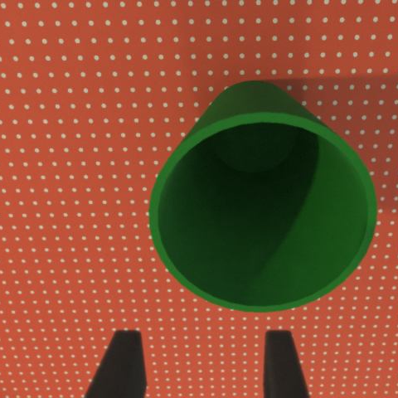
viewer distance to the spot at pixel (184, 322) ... 30.1 centimeters
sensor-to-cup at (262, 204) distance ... 21.6 centimeters
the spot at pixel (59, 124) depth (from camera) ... 24.5 centimeters
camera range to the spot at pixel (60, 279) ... 29.2 centimeters
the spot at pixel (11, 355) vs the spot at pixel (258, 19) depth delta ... 11.5 centimeters
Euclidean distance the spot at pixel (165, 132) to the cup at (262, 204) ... 6.8 centimeters
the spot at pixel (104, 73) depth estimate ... 23.0 centimeters
